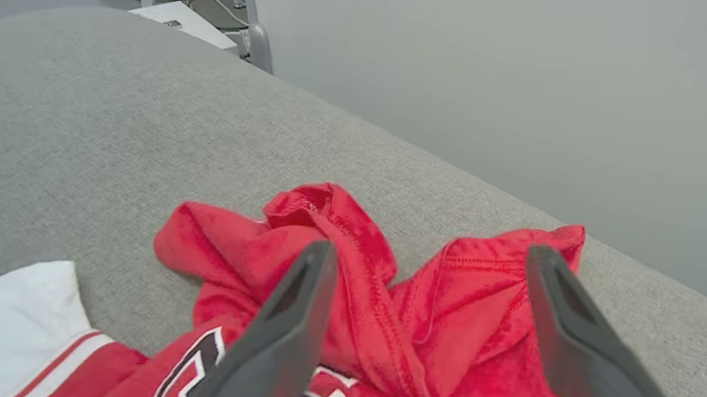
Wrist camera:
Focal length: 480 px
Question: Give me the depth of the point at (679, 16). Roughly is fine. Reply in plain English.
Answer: Close to 35 centimeters.

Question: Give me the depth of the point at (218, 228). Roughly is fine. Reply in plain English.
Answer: Close to 24 centimeters.

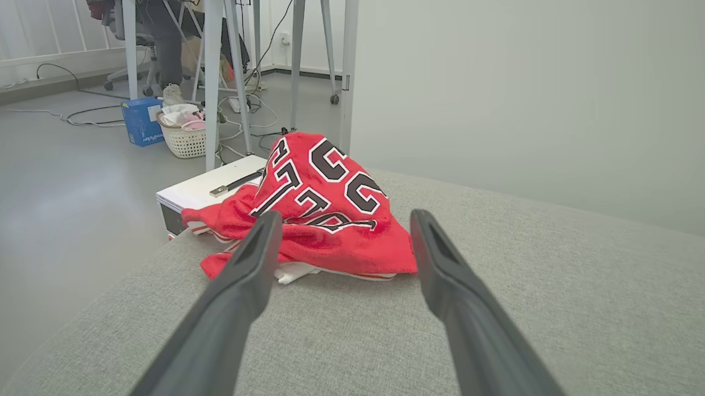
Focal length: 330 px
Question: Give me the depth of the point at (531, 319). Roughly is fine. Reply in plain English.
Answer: Close to 27 centimeters.

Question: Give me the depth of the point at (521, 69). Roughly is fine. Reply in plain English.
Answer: Close to 60 centimeters.

